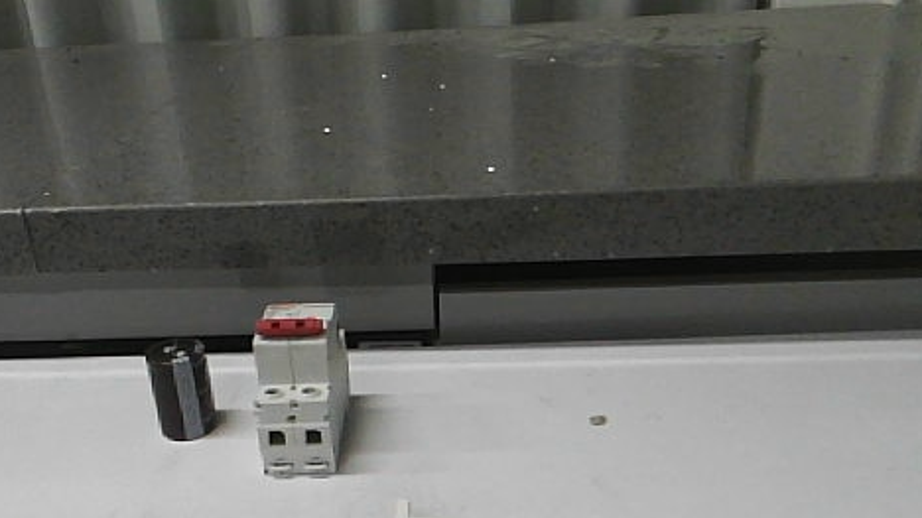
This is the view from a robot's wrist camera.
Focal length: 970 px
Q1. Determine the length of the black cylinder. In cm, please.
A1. Maybe 5 centimeters.

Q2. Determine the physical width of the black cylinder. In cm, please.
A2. About 3 centimeters, judging by the image.

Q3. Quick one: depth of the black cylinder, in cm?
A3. It's about 49 centimeters away.

